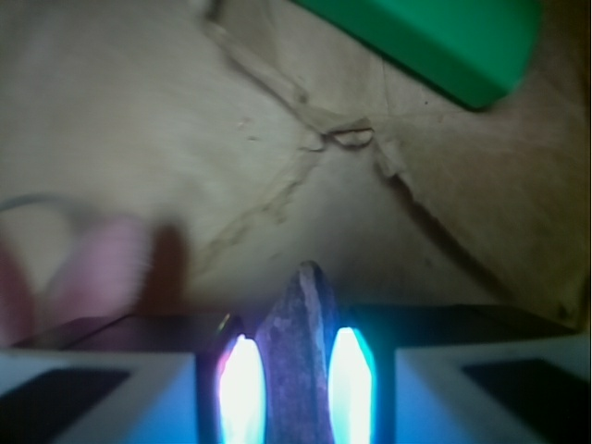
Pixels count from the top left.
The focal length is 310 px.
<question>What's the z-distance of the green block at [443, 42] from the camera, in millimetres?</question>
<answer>I'd estimate 63 mm.</answer>
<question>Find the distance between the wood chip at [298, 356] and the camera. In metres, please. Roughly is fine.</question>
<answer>The wood chip at [298, 356] sits about 0.08 m away.</answer>
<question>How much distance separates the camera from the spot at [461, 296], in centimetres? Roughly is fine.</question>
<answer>That's 8 cm.</answer>
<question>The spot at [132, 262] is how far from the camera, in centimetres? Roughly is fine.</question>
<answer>I'd say 8 cm.</answer>
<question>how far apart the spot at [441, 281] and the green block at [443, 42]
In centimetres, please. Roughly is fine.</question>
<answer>I'd say 6 cm.</answer>
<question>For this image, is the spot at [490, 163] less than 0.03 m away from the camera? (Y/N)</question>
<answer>N.</answer>
